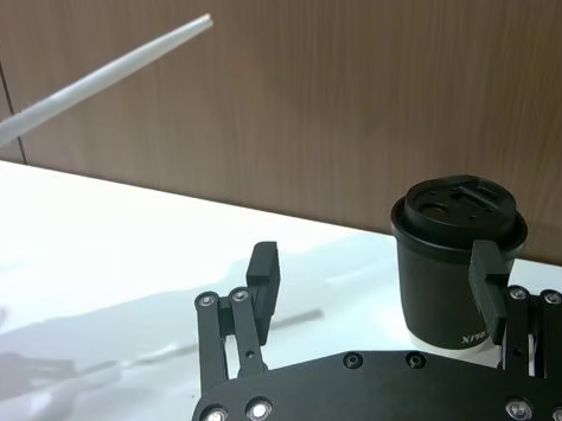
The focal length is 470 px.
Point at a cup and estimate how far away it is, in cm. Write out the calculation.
Pixel: (442, 215)
Edge pixels: (453, 176), (474, 346)
Span in pixels = sqrt((474 - 453)**2 + (346 - 176)**2) = 171 px
Real span ~ 11.7 cm
Distance = focal length * real span / span in pixels = 470 * 11.7 / 171 = 32.2 cm
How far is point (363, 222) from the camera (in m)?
0.483
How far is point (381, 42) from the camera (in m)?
0.409
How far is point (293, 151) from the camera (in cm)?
47.9
